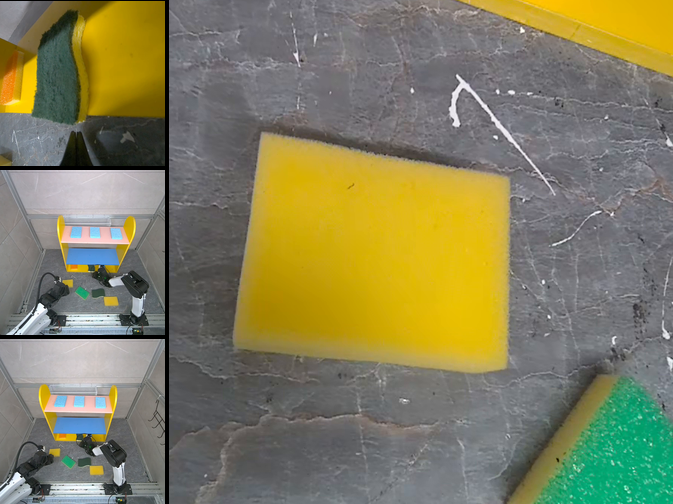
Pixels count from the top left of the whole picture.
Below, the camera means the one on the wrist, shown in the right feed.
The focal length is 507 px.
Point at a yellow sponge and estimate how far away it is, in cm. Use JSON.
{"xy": [372, 252], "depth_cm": 18.1}
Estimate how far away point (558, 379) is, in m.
0.221
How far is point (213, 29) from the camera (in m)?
0.218
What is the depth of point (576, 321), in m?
0.229
